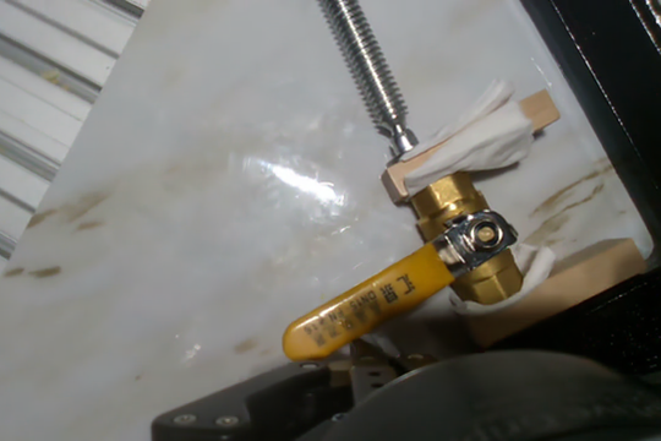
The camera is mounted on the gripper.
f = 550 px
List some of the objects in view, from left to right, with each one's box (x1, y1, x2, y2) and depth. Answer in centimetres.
threaded metal rod: [318, 0, 416, 158], 25.2 cm
wooden block: [382, 89, 559, 205], 23.8 cm
white cloth: [404, 81, 532, 195], 23.2 cm
white cloth: [450, 244, 556, 316], 23.4 cm
wooden block: [465, 239, 646, 348], 23.2 cm

